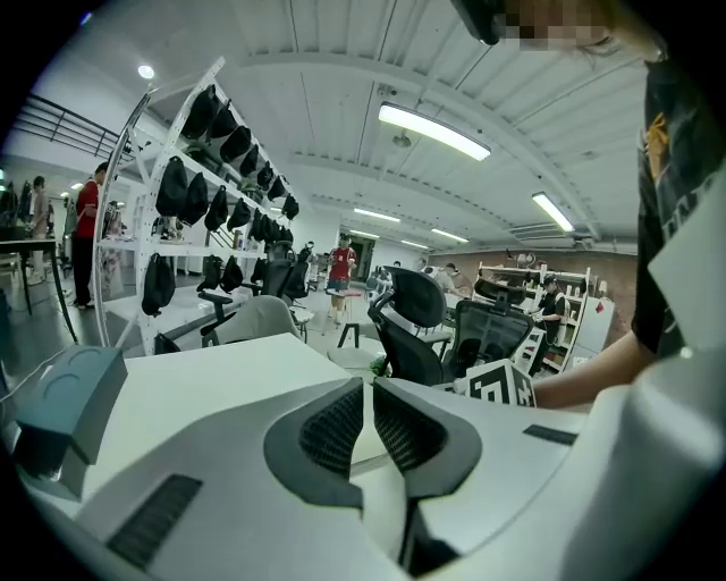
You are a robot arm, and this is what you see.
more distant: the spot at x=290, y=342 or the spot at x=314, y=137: the spot at x=314, y=137
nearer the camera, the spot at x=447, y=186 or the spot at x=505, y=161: the spot at x=505, y=161
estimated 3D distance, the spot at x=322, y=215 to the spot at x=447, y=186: 10 feet
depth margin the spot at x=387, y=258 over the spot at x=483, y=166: 9 feet
